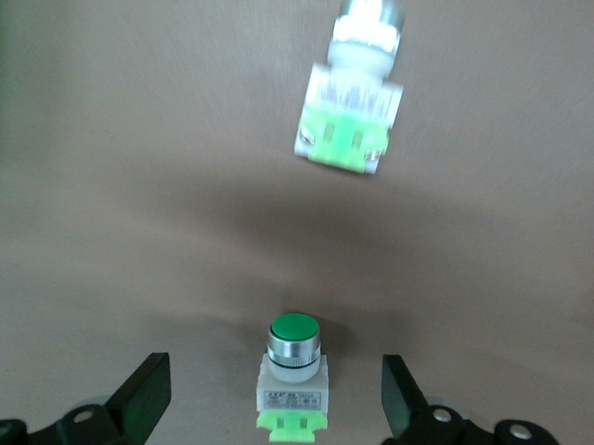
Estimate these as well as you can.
1. distance camera the surface at (x=238, y=227)
18.8 cm
2. Work out how far the surface at (x=190, y=431) is from the camera's viewpoint.
22.8 cm
3. What's the z-distance of the surface at (x=254, y=303) from the camera?
20.1 cm
4. how far away is the surface at (x=223, y=120) from the camera in this shot
17.2 cm
5. Depth to the surface at (x=114, y=92), please.
17.0 cm
